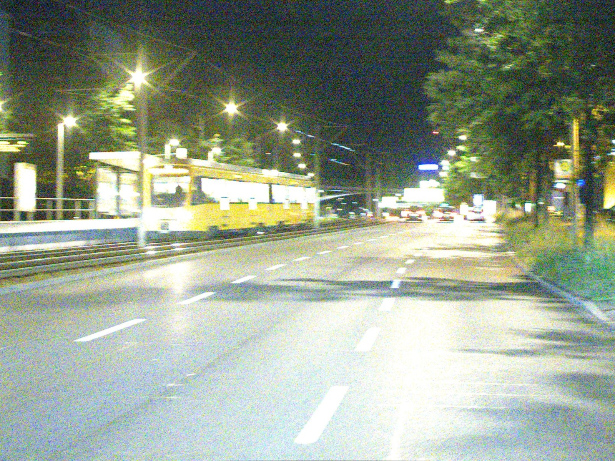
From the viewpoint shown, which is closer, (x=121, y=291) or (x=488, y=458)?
(x=488, y=458)

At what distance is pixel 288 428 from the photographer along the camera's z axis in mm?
9507

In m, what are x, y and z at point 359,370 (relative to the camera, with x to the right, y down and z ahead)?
(0.51, 1.37, 13.00)

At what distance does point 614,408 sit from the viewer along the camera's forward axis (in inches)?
423

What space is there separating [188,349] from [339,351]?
1690 millimetres

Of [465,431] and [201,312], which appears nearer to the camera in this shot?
[465,431]

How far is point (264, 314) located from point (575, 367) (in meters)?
6.83

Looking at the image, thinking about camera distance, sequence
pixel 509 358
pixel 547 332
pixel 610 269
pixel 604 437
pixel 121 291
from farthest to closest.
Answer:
1. pixel 610 269
2. pixel 121 291
3. pixel 547 332
4. pixel 509 358
5. pixel 604 437

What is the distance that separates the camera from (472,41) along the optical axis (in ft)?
177

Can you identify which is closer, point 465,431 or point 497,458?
point 497,458

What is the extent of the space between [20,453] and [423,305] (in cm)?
1410

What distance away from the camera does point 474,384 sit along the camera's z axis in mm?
12147

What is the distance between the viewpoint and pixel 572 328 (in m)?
18.2

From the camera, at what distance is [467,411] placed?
1045cm

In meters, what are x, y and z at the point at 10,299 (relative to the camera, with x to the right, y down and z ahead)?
(-4.67, 1.08, 20.79)

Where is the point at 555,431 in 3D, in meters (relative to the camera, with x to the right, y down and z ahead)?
(1.80, 1.45, 9.53)

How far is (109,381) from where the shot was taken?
11.9m

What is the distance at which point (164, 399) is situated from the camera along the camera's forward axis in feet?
35.4

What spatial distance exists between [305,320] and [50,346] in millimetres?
5011

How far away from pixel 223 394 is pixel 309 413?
1.19 m

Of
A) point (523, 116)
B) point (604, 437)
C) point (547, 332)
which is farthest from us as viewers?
point (523, 116)

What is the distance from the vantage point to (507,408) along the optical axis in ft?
34.8

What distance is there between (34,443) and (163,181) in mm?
51623
